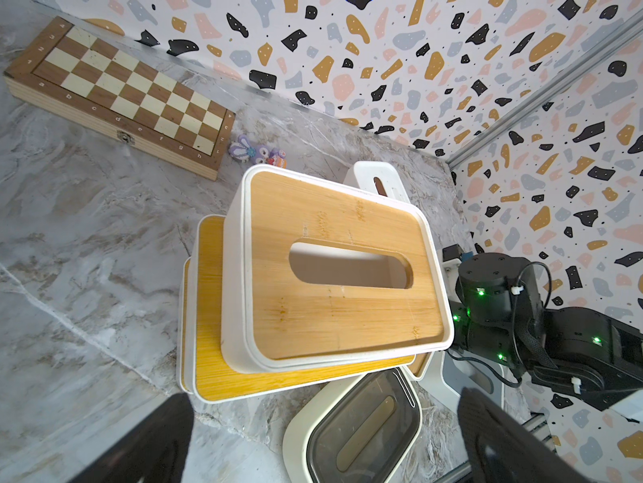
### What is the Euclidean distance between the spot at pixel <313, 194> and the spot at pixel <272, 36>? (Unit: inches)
Around 18.1 inches.

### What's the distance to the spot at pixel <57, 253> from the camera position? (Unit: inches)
Around 12.1 inches.

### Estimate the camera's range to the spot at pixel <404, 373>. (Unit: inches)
Around 15.9 inches.

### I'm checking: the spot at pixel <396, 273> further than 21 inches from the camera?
No.

